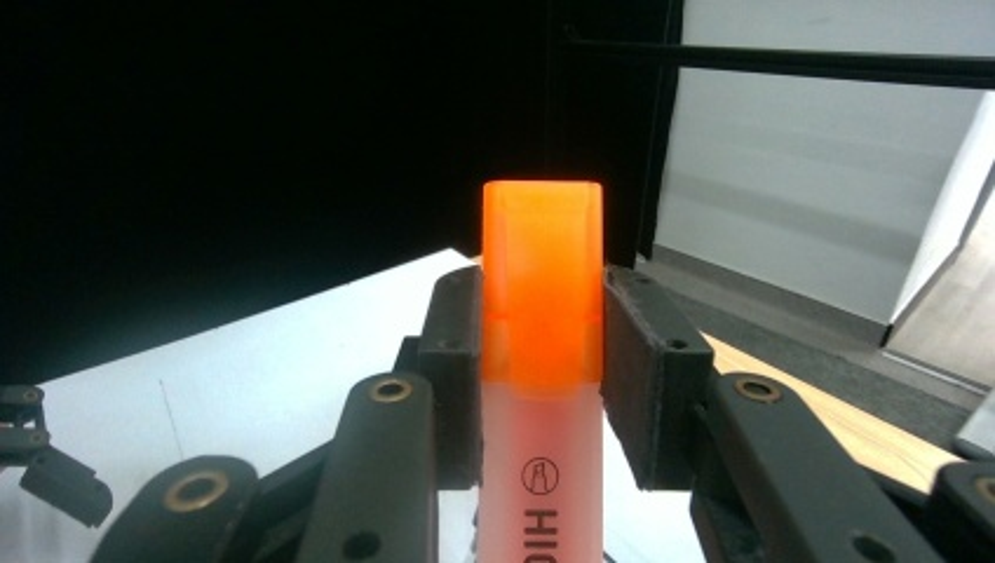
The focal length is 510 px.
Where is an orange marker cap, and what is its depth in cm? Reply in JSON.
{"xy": [543, 263], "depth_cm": 9.8}
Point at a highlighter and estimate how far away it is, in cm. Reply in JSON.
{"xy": [540, 350], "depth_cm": 9.7}
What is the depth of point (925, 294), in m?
1.601
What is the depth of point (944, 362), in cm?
132.8
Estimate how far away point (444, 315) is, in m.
0.086
